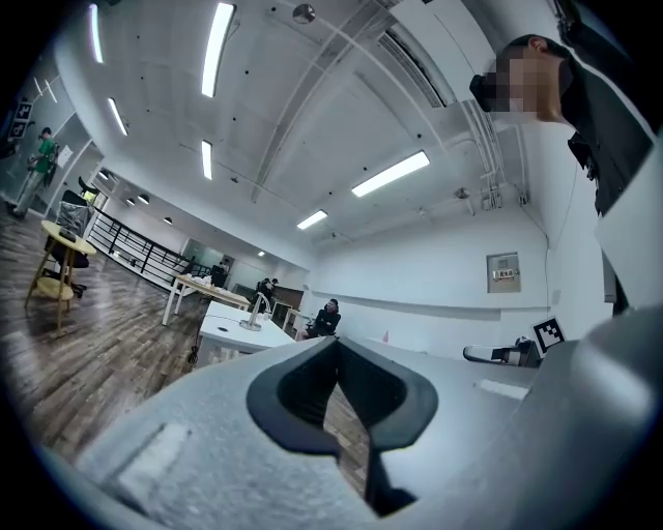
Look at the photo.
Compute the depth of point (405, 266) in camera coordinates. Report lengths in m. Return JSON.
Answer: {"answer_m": 2.83}
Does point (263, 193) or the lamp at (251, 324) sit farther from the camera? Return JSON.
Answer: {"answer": "point (263, 193)"}
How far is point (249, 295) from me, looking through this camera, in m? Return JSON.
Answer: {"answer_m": 5.46}
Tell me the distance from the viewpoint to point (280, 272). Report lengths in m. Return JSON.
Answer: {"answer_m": 6.26}
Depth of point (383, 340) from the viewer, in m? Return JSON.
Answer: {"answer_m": 2.38}
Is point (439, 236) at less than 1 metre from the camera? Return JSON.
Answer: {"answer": false}
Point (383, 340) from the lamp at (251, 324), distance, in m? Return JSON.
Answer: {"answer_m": 2.21}
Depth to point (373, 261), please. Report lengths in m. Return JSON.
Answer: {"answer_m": 3.55}
